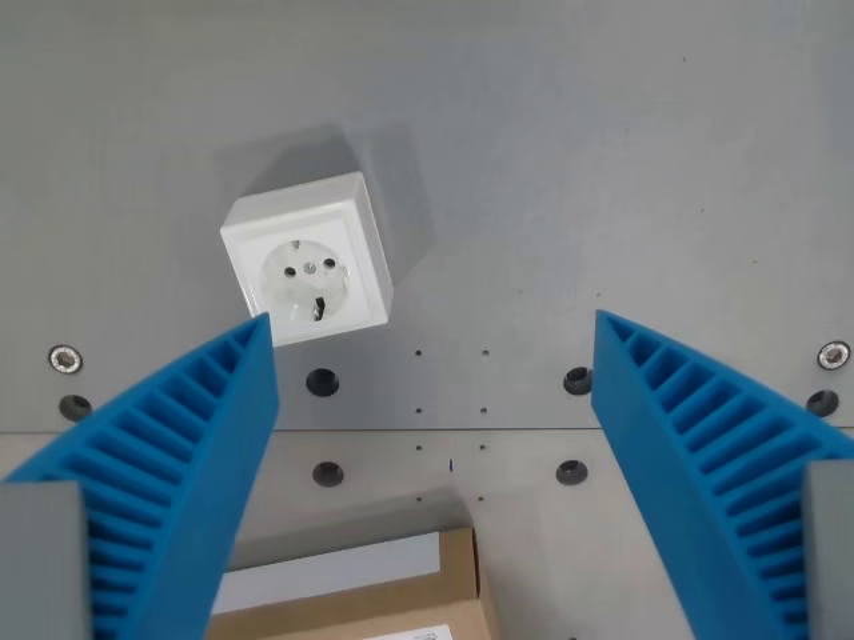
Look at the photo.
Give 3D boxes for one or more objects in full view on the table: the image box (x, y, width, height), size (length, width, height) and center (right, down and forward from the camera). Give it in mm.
1. white power socket: [220, 172, 174, 173]; [64, 61, 49]; [-53, -31, 381] mm

